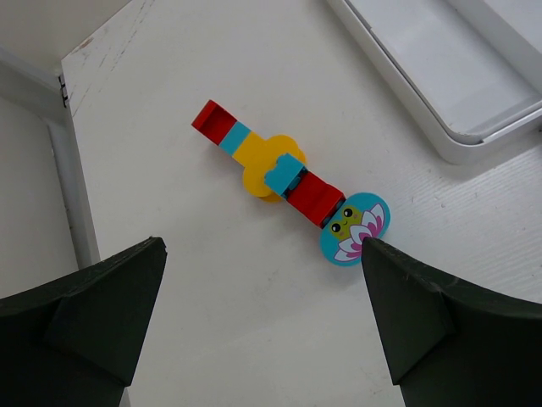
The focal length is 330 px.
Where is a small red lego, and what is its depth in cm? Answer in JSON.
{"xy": [315, 198], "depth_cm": 26.4}
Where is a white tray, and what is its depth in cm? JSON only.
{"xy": [471, 101], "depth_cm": 27.8}
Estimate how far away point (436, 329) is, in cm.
8.2
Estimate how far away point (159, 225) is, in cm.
38.2
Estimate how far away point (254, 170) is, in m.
0.305
